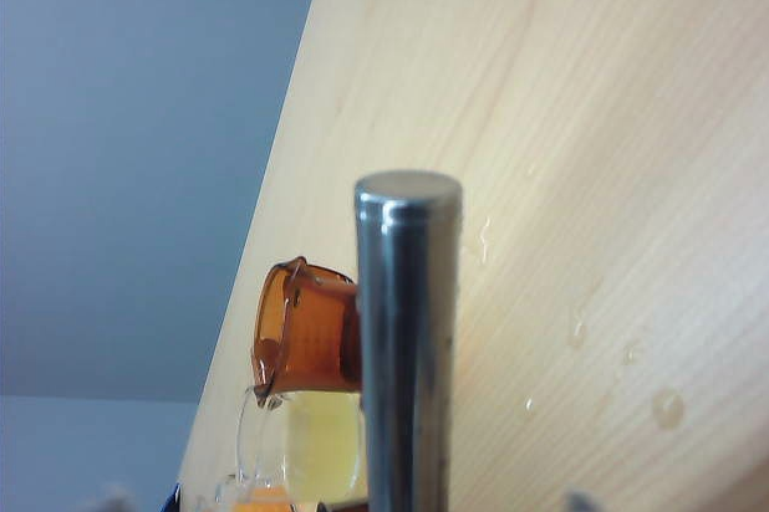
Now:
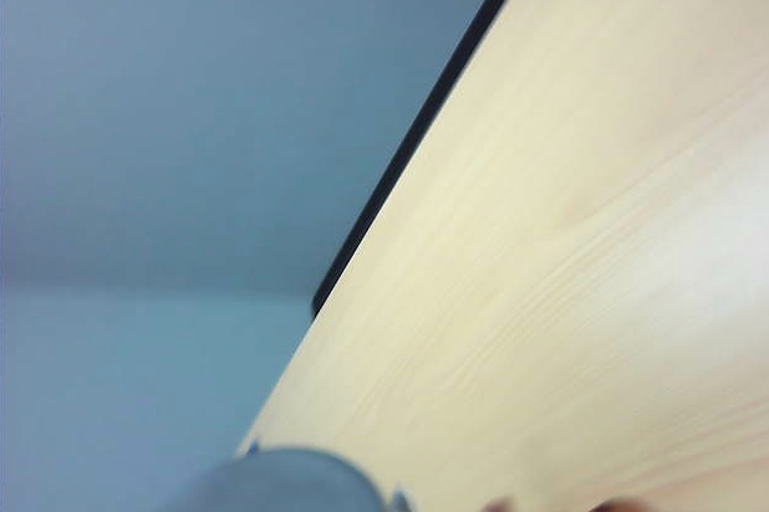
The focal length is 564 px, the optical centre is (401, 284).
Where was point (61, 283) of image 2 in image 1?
[34, 390]
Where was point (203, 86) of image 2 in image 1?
[174, 188]
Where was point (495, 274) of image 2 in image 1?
[303, 199]
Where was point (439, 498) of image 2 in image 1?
[265, 433]
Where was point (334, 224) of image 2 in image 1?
hidden
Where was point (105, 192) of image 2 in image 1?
[80, 292]
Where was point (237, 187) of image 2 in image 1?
[208, 286]
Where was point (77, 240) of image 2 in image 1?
[52, 342]
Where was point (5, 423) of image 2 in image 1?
out of view
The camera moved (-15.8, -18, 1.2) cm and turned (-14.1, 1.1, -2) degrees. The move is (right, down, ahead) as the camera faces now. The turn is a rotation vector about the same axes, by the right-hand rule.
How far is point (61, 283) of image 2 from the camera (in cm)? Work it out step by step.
Match in image 1: (34, 390)
Lens distortion: small
Corrected for the turn = (34, 390) rotated by (14.1, -1.1, 2) degrees = (22, 237)
Disparity in y = 237 − 283 = -46 px
Pixels from centre = 237 − 284 = -47 px
Depth = (focal length × move down − pixels from centre × move ahead) / disparity = (564 × (-18) − (-47) × 1.2) / (-46) = (-10152 − (-56.4)) / (-46) = -10095.6 / (-46) = 219.5 cm
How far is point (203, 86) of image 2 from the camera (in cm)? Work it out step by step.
Match in image 1: (174, 188)
Lens distortion: small
Corrected for the turn = (174, 188) rotated by (14.1, -1.1, 2) degrees = (149, 25)
Disparity in y = 25 − 86 = -61 px
Pixels from centre = 25 − 284 = -259 px
Depth = (focal length × move down − pixels from centre × move ahead) / disparity = (564 × (-18) − (-259) × 1.2) / (-61) = (-10152 − (-310.8)) / (-61) = -9841.2 / (-61) = 161.3 cm
